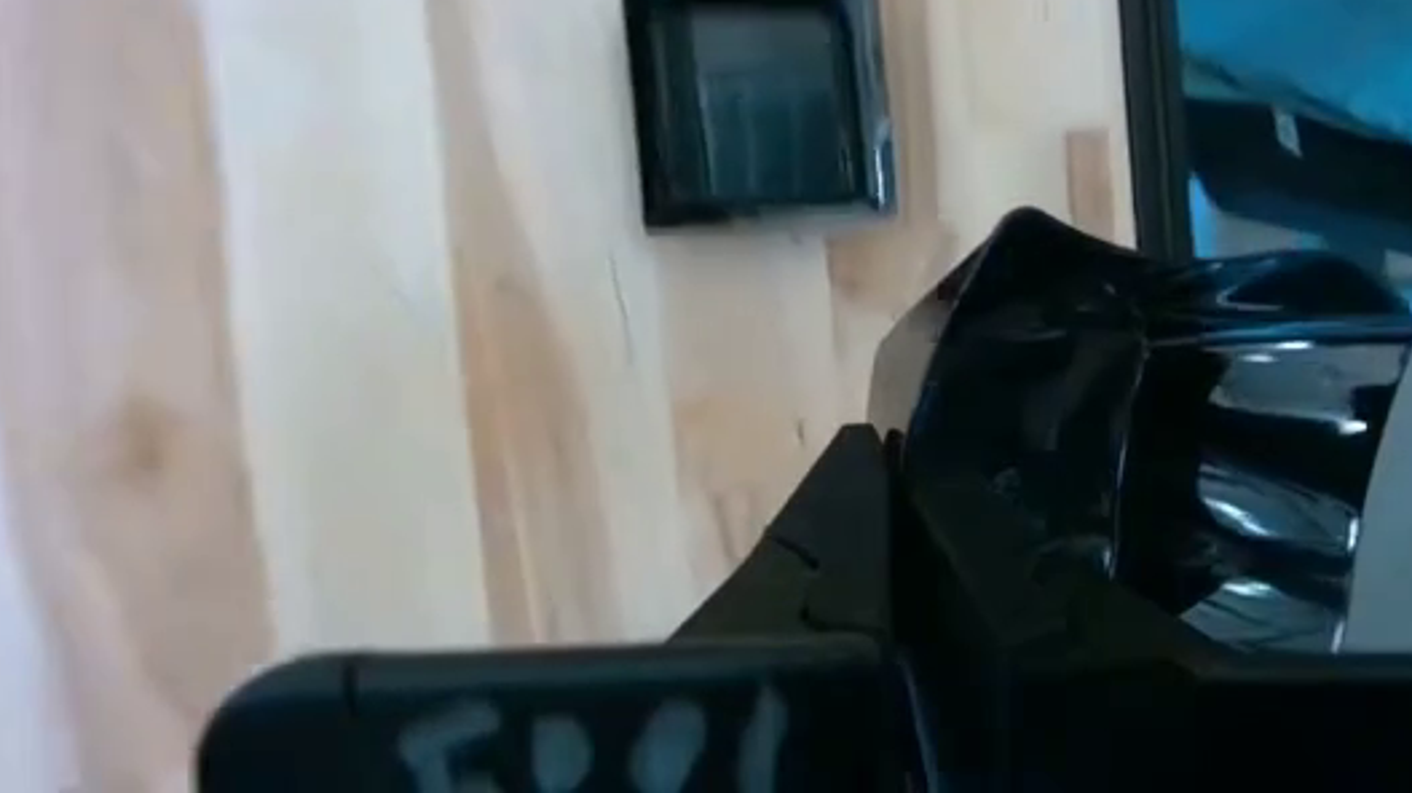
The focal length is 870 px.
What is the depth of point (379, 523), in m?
0.19
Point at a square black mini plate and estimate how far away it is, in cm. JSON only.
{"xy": [751, 38], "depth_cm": 20.8}
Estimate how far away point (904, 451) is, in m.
0.10
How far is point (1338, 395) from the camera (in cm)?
13.1
